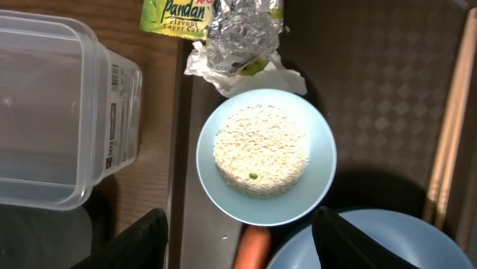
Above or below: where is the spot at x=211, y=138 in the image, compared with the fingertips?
The spot at x=211, y=138 appears above the fingertips in the image.
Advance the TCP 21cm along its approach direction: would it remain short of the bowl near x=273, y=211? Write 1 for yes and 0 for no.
0
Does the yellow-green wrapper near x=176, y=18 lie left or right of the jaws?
Left, no doubt.
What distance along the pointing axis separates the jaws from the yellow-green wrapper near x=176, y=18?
Roughly 17.5cm.
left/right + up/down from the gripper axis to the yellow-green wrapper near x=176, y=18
You'd move 5.9cm left and 7.1cm up.
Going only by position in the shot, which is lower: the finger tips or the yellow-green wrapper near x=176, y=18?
In the shot, the finger tips appear lower than the yellow-green wrapper near x=176, y=18.
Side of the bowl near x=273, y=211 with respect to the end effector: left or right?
Right, judging by the image.
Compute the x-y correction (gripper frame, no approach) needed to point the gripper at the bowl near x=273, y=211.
Move the gripper 3.2cm right and 9.0cm down.
